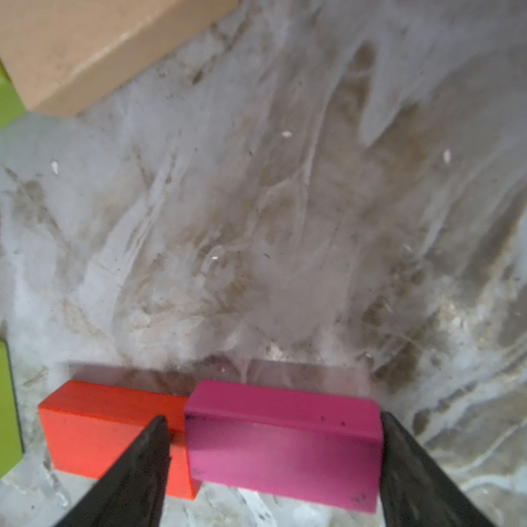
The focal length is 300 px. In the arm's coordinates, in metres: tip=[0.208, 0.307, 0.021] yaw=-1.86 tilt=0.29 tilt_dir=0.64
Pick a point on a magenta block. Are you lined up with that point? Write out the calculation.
Magenta block: at (282, 438)
Going straight down, the gripper lands at: (275, 430)
Offset right in the picture ≈ 0.003 m
Offset up in the picture ≈ 0.004 m
Picture right, in the arm's axes = (cos(yaw), sin(yaw)) = (cos(-1.86), sin(-1.86)) = (-0.285, -0.958)
Picture up, in the arm's axes = (-sin(yaw), cos(yaw)) = (0.958, -0.285)
Move = offset right × picture right + offset up × picture up = 0.003 × (-0.285, -0.958) + 0.004 × (0.958, -0.285) = (0.003, -0.004) m
New position = tip + move = (0.208, 0.307) + (0.003, -0.004) = (0.211, 0.303) m
Distance to move = √(0.003² + (-0.004)²) = 0.005 m
Lined up (within 0.02 m)? 0.005 < 0.02, so yes
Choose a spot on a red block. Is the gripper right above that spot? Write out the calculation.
Red block: at (104, 424)
Going straight down, the gripper lands at: (275, 430)
Offset right in the picture ≈ -0.059 m
Offset up in the picture ≈ -0.004 m
Picture right, in the arm's axes = (cos(yaw), sin(yaw)) = (cos(-1.86), sin(-1.86)) = (-0.285, -0.958)
Picture up, in the arm's axes = (-sin(yaw), cos(yaw)) = (0.958, -0.285)
Move = offset right × picture right + offset up × picture up = -0.059 × (-0.285, -0.958) + (-0.004) × (0.958, -0.285) = (0.013, 0.058) m
New position = tip + move = (0.208, 0.307) + (0.013, 0.058) = (0.221, 0.365) m
Distance to move = √(0.013² + 0.058²) = 0.059 m
Lined up (within 0.02 m)? 0.059 ≥ 0.02, so no
